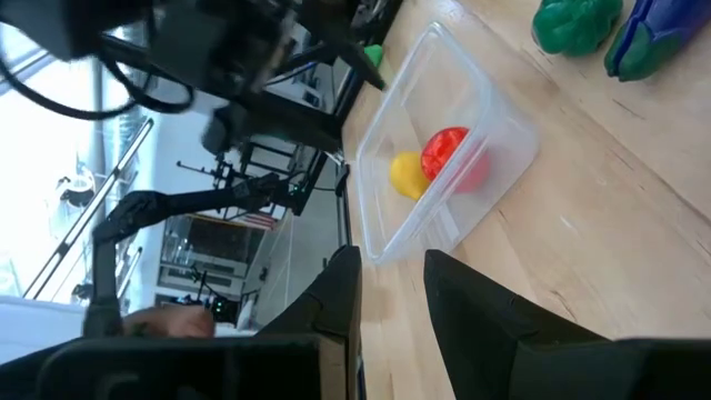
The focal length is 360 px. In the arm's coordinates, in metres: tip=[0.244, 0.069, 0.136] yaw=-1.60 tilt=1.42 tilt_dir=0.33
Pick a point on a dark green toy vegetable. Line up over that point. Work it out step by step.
Dark green toy vegetable: at (573, 22)
Going straight down, the gripper lands at: (700, 352)
Offset right in the image ≈ 0.069 m (measured in the arm's xy plane; from this camera angle, the point appears left of the landing spot)
Offset up in the image ≈ 0.162 m
Image right, in the arm's axes = (cos(yaw), sin(yaw)) = (cos(-1.60), sin(-1.60)) = (-0.029, -1.000)
Image up, in the arm's axes = (-sin(yaw), cos(yaw)) = (1.000, -0.029)
Move = offset right × image right + offset up × image up = 0.069 × (-0.029, -1.000) + 0.162 × (1.000, -0.029) = (0.160, -0.074) m
Target = tip + move = (0.244, 0.069) + (0.160, -0.074) = (0.404, -0.005) m
Distance to move = √(0.160² + (-0.074)²) = 0.176 m
Already lined up (within 0.02 m)? 0.176 ≥ 0.02, so no
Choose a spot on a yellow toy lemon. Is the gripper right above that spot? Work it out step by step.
Yellow toy lemon: at (408, 179)
Going straight down, the gripper lands at: (700, 352)
Offset right in the image ≈ -0.109 m
Offset up in the image ≈ 0.212 m
Image right, in the arm's axes = (cos(yaw), sin(yaw)) = (cos(-1.60), sin(-1.60)) = (-0.029, -1.000)
Image up, in the arm's axes = (-sin(yaw), cos(yaw)) = (1.000, -0.029)
Move = offset right × image right + offset up × image up = -0.109 × (-0.029, -1.000) + 0.212 × (1.000, -0.029) = (0.215, 0.103) m
Target = tip + move = (0.244, 0.069) + (0.215, 0.103) = (0.459, 0.172) m
Distance to move = √(0.215² + 0.103²) = 0.238 m
Lined up (within 0.02 m)? 0.238 ≥ 0.02, so no
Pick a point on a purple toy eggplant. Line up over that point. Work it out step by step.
Purple toy eggplant: at (664, 21)
Going straight down, the gripper lands at: (700, 352)
Offset right in the image ≈ 0.089 m (measured in the arm's xy plane; from this camera angle, the point appears left of the landing spot)
Offset up in the image ≈ 0.119 m
Image right, in the arm's axes = (cos(yaw), sin(yaw)) = (cos(-1.60), sin(-1.60)) = (-0.029, -1.000)
Image up, in the arm's axes = (-sin(yaw), cos(yaw)) = (1.000, -0.029)
Move = offset right × image right + offset up × image up = 0.089 × (-0.029, -1.000) + 0.119 × (1.000, -0.029) = (0.116, -0.092) m
Target = tip + move = (0.244, 0.069) + (0.116, -0.092) = (0.360, -0.023) m
Distance to move = √(0.116² + (-0.092)²) = 0.148 m
Already lined up (within 0.02 m)? 0.148 ≥ 0.02, so no
